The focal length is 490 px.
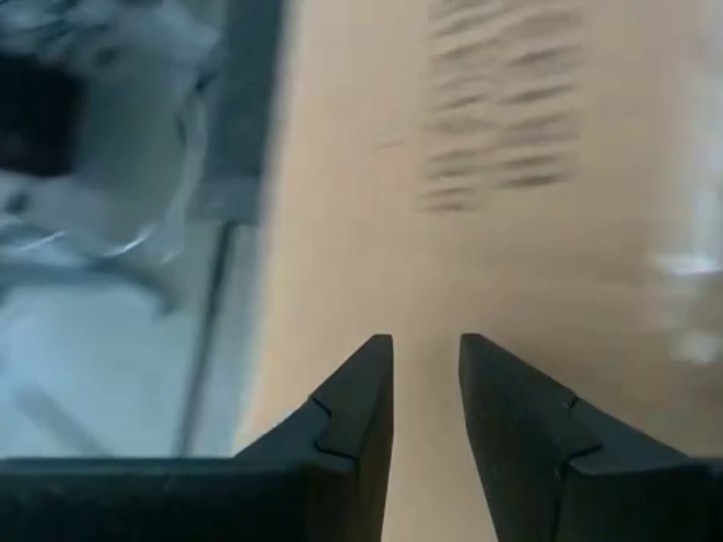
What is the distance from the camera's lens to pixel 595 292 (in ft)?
0.34

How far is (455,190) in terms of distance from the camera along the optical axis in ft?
0.40

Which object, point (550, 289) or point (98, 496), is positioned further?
point (550, 289)

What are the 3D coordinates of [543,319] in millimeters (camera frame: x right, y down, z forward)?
(41, 11, 108)

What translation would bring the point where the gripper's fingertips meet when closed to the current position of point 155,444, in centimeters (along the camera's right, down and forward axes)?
(-73.2, 58.8, 161.5)

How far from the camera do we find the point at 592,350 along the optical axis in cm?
10.2

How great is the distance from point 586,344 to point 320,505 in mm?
82

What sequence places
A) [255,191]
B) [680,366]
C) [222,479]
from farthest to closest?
[255,191]
[680,366]
[222,479]

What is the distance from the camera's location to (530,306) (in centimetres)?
11.0

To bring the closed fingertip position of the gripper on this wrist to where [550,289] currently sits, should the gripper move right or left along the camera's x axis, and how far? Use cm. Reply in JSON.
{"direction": "right", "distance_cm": 2.7}

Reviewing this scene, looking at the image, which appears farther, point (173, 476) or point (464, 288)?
point (464, 288)

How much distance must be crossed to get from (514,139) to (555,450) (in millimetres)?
79

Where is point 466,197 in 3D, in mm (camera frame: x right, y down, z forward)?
(26, -18, 121)

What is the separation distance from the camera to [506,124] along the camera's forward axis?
11.7 centimetres

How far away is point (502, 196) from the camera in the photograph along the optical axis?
0.380 feet

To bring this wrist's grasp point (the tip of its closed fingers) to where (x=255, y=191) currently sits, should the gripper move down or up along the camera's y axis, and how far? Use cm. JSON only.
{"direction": "up", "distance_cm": 14.0}

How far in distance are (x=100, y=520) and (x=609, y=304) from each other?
3.85 inches

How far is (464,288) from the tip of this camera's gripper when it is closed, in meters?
0.02

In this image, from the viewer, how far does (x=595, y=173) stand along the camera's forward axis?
106mm

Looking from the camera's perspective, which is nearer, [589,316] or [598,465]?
[598,465]

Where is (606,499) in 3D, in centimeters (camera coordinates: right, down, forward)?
(2.5, 2.3, 4.8)

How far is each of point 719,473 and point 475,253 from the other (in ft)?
0.28

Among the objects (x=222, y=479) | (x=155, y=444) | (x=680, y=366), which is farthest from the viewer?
(x=155, y=444)

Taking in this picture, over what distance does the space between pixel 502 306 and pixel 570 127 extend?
0.144 ft

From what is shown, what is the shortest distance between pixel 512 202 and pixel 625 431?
65 millimetres

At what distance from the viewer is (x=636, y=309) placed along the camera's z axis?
0.10 metres

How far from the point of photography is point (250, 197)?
756 mm
